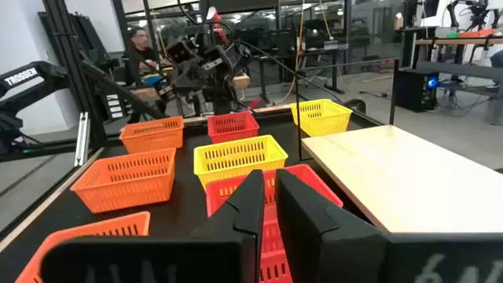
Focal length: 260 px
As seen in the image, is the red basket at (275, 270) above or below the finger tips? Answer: Below
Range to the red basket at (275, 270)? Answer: Approximately 235 mm
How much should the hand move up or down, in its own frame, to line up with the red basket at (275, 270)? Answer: Down: 137 mm
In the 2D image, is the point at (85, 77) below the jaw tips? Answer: No
